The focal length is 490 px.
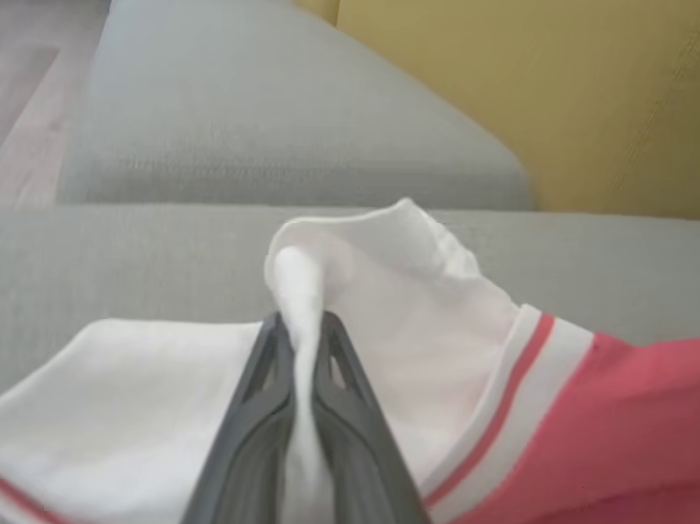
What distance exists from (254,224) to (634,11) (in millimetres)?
525

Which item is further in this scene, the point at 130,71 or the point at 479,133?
the point at 479,133

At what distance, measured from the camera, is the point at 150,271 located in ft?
0.81

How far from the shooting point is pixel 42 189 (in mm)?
1004

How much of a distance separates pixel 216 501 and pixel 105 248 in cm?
23.4

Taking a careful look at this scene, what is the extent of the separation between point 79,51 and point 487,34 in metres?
1.84

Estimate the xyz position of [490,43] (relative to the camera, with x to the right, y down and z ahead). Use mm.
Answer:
(218, -343, 804)

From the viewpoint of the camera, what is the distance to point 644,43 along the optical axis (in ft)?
1.86

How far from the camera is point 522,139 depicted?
0.73 metres

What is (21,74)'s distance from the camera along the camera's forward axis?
1.59m

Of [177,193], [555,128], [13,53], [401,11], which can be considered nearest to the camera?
[177,193]

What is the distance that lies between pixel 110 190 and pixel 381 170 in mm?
281

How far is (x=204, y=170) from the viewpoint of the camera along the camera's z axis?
47.6 centimetres

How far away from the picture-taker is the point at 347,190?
0.53 metres

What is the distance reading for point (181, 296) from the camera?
9.14 inches

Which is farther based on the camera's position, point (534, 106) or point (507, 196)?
point (534, 106)

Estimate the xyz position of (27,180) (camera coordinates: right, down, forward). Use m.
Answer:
(-0.719, -0.185, 1.028)
